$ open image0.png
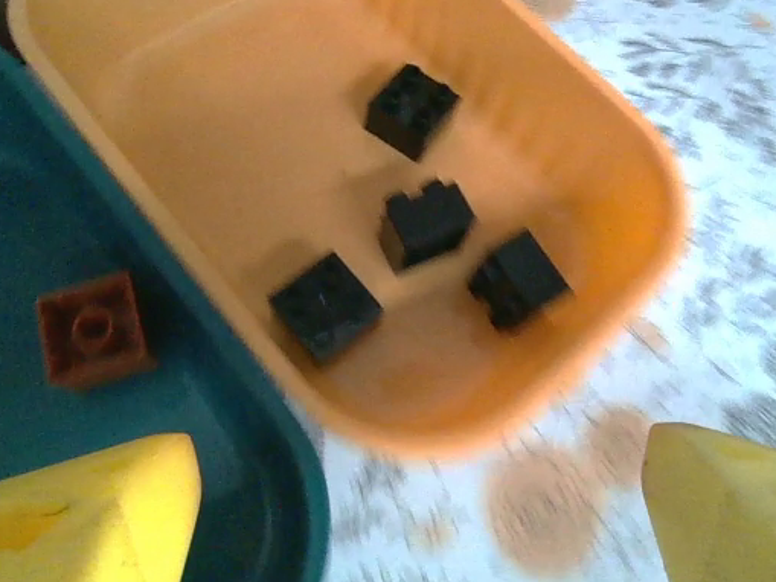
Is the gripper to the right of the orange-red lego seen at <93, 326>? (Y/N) Y.
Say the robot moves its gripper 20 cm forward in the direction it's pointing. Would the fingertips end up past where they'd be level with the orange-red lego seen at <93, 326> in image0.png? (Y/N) Y.
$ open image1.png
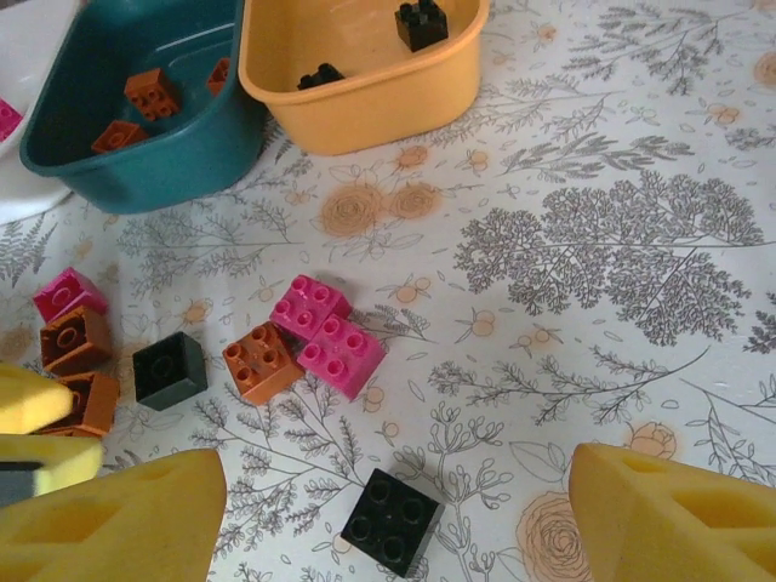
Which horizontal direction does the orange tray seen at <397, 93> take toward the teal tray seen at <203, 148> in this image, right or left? Left.
